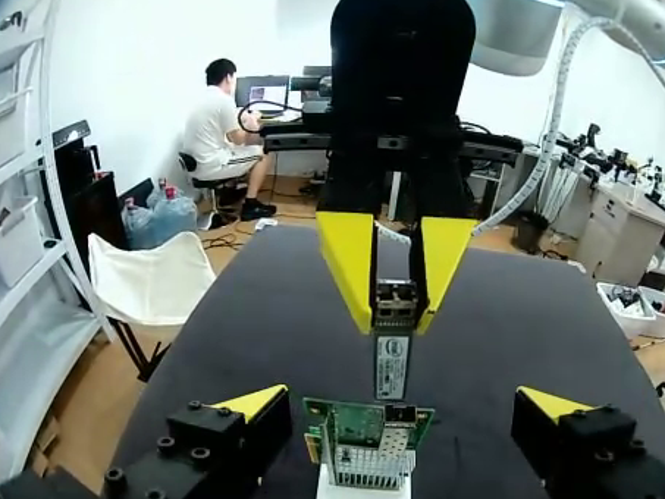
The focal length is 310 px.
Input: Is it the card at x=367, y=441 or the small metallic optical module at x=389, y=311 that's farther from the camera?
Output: the card
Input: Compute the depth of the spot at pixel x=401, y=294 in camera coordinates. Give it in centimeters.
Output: 12.5 cm
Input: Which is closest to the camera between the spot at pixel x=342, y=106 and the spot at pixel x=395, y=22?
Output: the spot at pixel x=395, y=22
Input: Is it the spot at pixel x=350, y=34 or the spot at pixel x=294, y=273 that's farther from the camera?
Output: the spot at pixel x=294, y=273
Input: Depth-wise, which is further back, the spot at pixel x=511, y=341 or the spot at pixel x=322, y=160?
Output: the spot at pixel x=322, y=160
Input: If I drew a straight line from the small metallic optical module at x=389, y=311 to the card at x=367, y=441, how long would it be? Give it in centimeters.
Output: 8.7 cm
